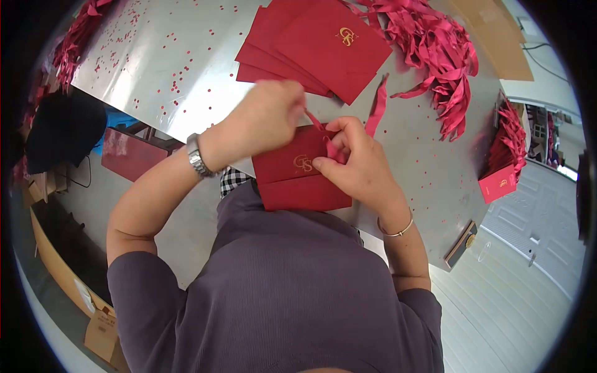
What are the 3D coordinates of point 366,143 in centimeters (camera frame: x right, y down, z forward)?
(7.6, -6.2, 20.8)

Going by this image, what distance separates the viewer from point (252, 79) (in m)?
0.222

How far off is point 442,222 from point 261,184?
443 mm

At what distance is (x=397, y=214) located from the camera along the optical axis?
22.6 cm

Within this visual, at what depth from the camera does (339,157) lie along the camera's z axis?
0.816ft

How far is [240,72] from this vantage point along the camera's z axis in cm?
21.5

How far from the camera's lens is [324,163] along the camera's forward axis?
0.783 ft

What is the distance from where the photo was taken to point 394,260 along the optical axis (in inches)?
11.17

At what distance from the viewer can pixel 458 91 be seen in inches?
9.10

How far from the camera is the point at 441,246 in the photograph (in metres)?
0.417

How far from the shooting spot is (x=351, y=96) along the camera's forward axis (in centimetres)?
23.7

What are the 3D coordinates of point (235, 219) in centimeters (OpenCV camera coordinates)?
(-10.9, 3.8, 30.0)

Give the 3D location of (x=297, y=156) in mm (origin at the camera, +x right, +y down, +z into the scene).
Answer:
(-6, -56, 261)
